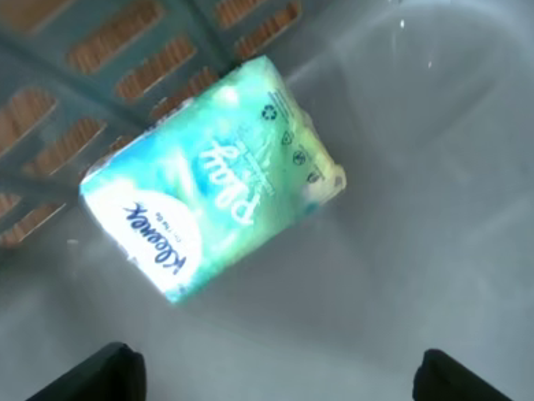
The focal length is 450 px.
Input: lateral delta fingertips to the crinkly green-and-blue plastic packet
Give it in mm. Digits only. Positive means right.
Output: -15
